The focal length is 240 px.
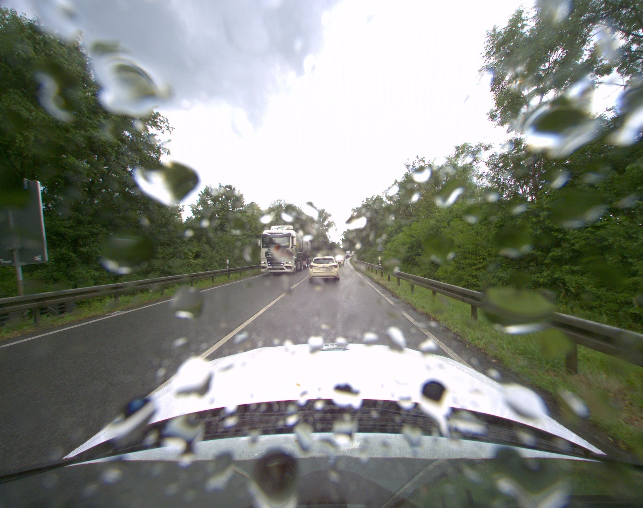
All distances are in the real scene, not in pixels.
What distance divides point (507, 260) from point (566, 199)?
280 cm

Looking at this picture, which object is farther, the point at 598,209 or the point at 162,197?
the point at 162,197

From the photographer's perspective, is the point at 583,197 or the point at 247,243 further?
the point at 247,243

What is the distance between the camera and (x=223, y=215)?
89.7ft

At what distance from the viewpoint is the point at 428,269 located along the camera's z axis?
1322cm

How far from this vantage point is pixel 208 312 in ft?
21.9

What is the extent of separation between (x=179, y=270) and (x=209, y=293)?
423cm

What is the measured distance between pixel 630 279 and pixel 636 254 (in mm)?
1350

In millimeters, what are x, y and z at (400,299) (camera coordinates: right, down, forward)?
(2454, 1528, 7956)

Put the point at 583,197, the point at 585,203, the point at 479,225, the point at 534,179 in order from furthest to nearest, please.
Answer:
the point at 479,225 > the point at 534,179 > the point at 583,197 > the point at 585,203

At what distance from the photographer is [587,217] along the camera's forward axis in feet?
21.7

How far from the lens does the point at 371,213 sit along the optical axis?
4310 centimetres

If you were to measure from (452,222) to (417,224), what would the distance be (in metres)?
4.52

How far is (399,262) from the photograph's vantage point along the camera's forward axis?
1919 cm

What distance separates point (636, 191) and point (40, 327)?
1368 centimetres

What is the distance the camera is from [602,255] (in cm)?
518

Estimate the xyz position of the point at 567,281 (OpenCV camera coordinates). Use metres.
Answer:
(5.79, 0.68, 5.78)

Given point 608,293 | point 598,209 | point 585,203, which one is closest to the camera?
point 608,293

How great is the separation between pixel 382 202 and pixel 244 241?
20.4 meters

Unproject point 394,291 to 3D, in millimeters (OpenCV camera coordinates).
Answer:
(2654, 1500, 9358)

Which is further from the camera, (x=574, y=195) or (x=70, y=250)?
(x=70, y=250)

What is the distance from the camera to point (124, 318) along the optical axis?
6.13m

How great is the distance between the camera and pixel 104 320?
19.6 feet
